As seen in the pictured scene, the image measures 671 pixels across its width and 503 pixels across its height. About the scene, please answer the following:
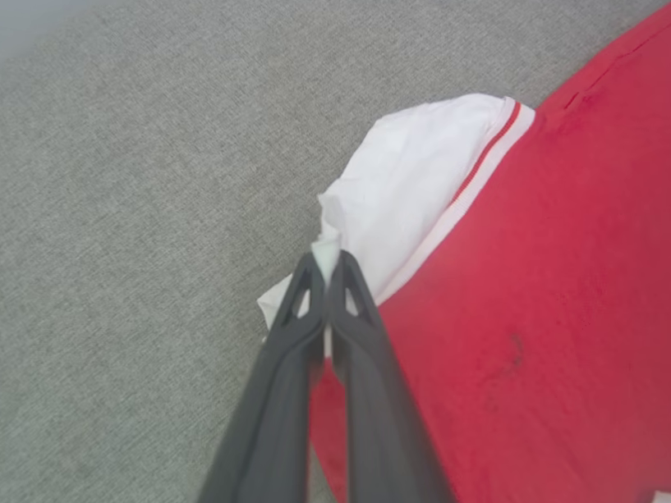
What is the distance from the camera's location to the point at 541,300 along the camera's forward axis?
188 mm

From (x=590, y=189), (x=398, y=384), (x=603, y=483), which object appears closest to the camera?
(x=398, y=384)

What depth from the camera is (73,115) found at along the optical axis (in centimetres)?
21.8

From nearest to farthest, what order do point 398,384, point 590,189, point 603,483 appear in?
point 398,384, point 603,483, point 590,189

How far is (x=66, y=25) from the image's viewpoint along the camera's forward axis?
241 millimetres

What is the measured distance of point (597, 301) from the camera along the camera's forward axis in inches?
7.42

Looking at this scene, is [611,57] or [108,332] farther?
[611,57]

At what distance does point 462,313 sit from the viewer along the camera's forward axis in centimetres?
18.5

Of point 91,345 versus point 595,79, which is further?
point 595,79

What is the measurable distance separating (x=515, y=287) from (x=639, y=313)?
62 millimetres

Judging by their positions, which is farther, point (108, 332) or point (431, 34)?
point (431, 34)

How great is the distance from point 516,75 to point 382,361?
8.38 inches

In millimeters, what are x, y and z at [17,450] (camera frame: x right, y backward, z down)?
(-136, -172, 85)

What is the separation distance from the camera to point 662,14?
0.760 ft

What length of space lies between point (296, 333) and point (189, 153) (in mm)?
161

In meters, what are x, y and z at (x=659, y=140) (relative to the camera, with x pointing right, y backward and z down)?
(0.180, -0.212, -0.061)

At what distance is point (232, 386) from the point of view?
0.179m

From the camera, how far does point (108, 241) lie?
0.196 m

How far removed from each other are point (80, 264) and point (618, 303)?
0.847ft

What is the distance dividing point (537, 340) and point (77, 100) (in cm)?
27.1

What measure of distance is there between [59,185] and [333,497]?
7.80 inches

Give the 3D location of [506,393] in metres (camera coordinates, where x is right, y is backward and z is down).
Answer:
(0.075, -0.177, 0.062)

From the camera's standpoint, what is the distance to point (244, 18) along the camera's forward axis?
23.3 cm
